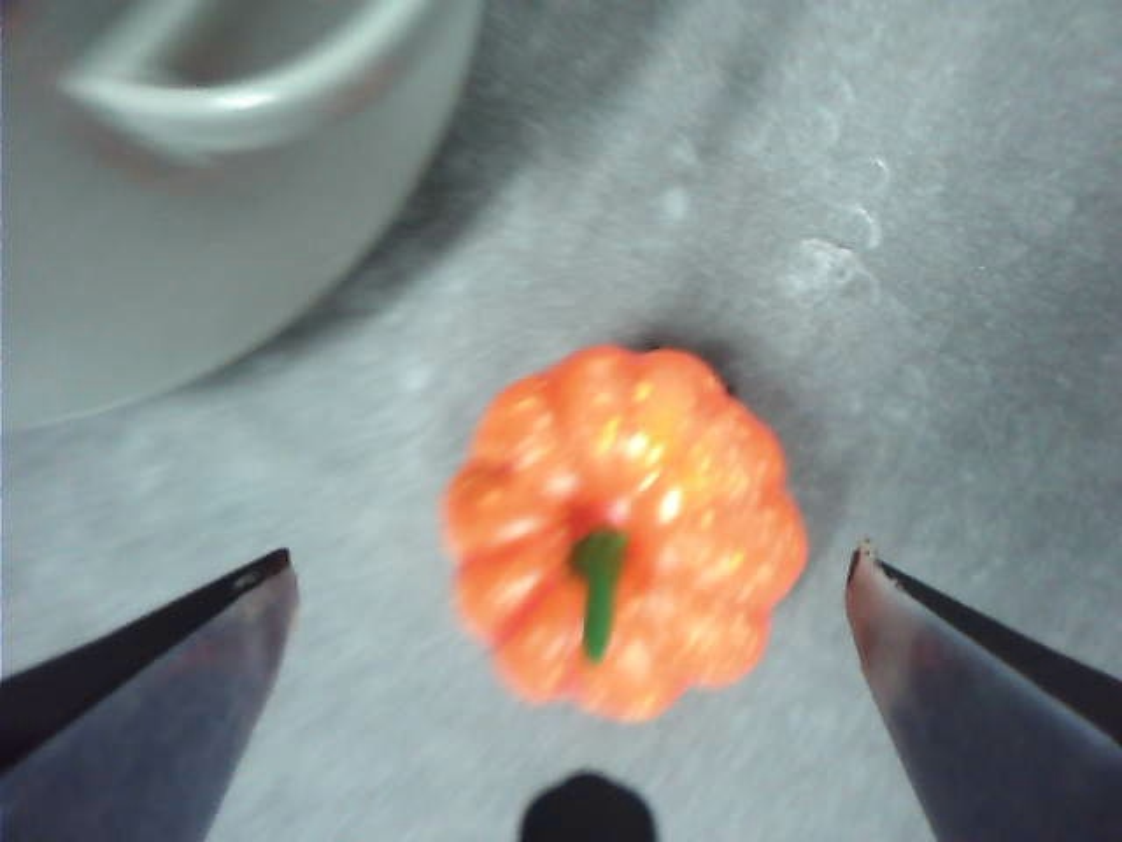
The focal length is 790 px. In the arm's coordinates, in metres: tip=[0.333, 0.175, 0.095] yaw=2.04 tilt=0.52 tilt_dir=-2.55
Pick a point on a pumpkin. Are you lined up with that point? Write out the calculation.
Pumpkin: at (626, 528)
Going straight down, the gripper lands at: (582, 564)
Offset right in the image: about 0.009 m
Offset up in the image: about 0.007 m
Image right, in the arm's axes = (cos(yaw), sin(yaw)) = (cos(2.04), sin(2.04)) = (-0.452, 0.892)
Image up, in the arm's axes = (-sin(yaw), cos(yaw)) = (-0.892, -0.452)
Move = offset right * image right + offset up * image up = 0.009 * (-0.452, 0.892) + 0.007 * (-0.892, -0.452) = (-0.010, 0.005) m
Goal = tip + move = (0.333, 0.175) + (-0.010, 0.005) = (0.323, 0.180) m
Length of the move = sqrt((-0.010)^2 + 0.005^2) = 0.011 m
Lined up (within 0.02 m)? 0.011 < 0.02, so yes
